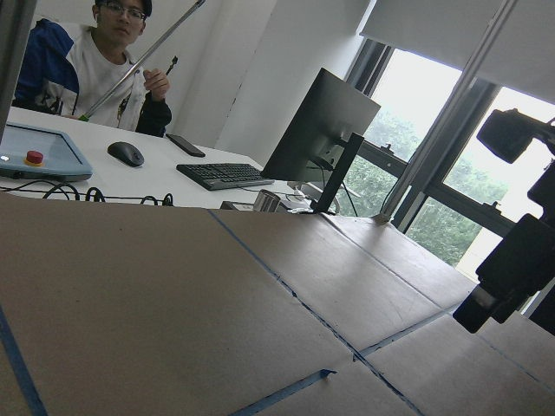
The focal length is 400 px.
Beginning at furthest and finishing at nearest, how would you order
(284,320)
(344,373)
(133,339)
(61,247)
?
(284,320)
(344,373)
(61,247)
(133,339)

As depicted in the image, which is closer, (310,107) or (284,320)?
(284,320)

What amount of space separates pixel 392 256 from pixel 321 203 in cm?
28.8

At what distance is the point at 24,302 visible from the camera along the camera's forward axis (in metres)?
0.39

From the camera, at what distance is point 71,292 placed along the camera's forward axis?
43.1 cm

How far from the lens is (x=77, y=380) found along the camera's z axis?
34.1 centimetres

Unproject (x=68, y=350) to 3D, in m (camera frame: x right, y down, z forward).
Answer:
(-0.190, 0.127, 0.364)

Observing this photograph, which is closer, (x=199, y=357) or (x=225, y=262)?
(x=199, y=357)

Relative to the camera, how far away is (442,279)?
109.5 centimetres

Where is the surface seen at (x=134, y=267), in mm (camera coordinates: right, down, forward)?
(-185, 74, 521)

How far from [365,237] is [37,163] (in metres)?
0.81

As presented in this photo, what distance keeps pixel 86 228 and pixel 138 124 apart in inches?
44.38

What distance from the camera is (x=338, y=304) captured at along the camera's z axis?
68.7cm

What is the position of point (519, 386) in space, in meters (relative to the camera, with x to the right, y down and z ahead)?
(0.433, 0.315, 0.718)

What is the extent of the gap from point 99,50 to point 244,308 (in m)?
1.30

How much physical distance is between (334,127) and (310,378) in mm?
846

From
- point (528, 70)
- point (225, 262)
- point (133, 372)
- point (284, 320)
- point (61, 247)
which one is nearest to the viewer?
point (133, 372)

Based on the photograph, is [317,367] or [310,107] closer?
[317,367]

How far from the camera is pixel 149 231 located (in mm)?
619

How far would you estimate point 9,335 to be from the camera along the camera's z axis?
0.35 meters

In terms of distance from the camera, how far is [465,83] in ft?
4.00

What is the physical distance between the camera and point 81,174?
2.836ft

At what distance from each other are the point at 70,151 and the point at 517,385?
1.03 metres
